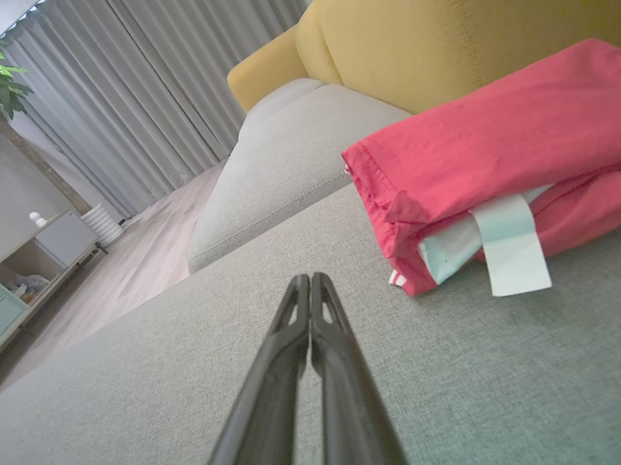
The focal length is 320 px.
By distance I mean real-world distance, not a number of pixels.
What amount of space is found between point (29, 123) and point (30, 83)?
379 millimetres

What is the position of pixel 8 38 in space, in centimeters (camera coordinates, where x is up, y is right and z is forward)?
(184.1, -284.4, 295.4)

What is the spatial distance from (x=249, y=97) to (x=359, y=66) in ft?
6.121

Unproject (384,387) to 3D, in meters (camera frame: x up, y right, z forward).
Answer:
(-0.081, 0.039, 0.161)

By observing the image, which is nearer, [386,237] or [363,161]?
[386,237]

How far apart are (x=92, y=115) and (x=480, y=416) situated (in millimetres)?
4152

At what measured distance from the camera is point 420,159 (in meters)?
0.210

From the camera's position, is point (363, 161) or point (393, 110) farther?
point (393, 110)

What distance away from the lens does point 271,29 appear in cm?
318.2

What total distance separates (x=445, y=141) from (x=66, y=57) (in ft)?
13.475

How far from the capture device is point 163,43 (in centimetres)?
313.0

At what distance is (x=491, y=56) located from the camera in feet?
1.582

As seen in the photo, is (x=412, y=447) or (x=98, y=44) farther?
(x=98, y=44)

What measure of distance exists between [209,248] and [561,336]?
0.566 m

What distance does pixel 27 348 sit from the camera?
1883 mm

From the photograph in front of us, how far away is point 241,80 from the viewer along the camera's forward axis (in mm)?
2637

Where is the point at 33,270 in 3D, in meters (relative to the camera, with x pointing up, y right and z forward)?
(-0.285, -2.110, 2.340)

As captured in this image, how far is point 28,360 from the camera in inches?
66.69

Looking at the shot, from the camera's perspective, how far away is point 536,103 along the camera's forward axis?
0.194 meters

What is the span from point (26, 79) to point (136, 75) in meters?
1.070

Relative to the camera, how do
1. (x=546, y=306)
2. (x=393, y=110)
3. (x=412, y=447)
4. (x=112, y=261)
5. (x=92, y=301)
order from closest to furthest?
(x=412, y=447) < (x=546, y=306) < (x=393, y=110) < (x=92, y=301) < (x=112, y=261)

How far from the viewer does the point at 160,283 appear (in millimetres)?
1562

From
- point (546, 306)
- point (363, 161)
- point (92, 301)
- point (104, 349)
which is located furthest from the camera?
point (92, 301)
